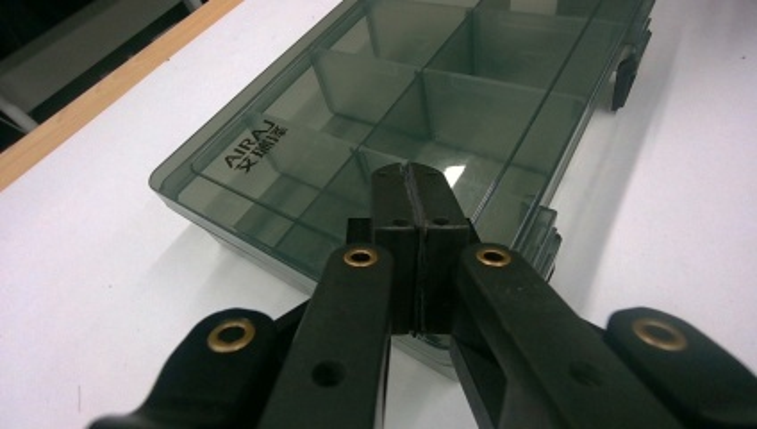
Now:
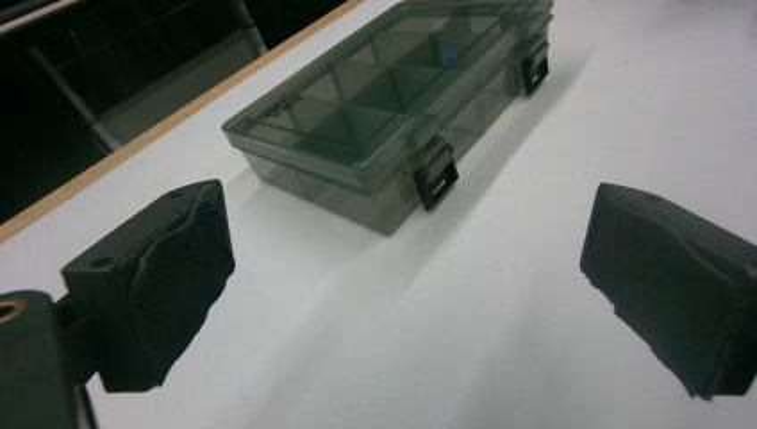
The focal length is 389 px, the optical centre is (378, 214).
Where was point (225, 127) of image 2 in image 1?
[156, 184]
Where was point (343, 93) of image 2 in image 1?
[333, 98]
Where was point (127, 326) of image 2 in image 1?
on the gripper
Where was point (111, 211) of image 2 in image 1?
out of view
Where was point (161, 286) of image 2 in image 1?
on the gripper
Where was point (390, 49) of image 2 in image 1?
[397, 27]
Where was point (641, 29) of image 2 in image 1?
out of view
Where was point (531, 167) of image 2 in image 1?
[656, 245]
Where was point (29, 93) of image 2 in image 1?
out of view
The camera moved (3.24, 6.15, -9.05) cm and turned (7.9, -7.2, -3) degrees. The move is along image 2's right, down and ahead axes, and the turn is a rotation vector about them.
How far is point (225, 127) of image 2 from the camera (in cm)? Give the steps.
In image 1: (156, 184)
Lens distortion: small
Corrected for the turn = (156, 184) rotated by (-7.9, 7.2, 3) degrees = (218, 228)
Parallax in y = 228 - 127 = 101 px
Pixels from centre = 228 - 214 = 14 px
Depth = (focal length · move down - pixels from centre · move ahead) / parallax = (389 · 6.15 - 14 · (-9.05)) / 101 = (2392.35 - (-126.7)) / 101 = 2519.05 / 101 = 24.9 cm
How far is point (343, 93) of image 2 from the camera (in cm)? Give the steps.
In image 1: (333, 98)
Lens distortion: small
Corrected for the turn = (333, 98) rotated by (-7.9, 7.2, 3) degrees = (387, 154)
Parallax in y = 154 - 93 = 61 px
Pixels from centre = 154 - 214 = -60 px
Depth = (focal length · move down - pixels from centre · move ahead) / parallax = (389 · 6.15 - (-60) · (-9.05)) / 61 = (2392.35 - 543) / 61 = 1849.35 / 61 = 30.3 cm
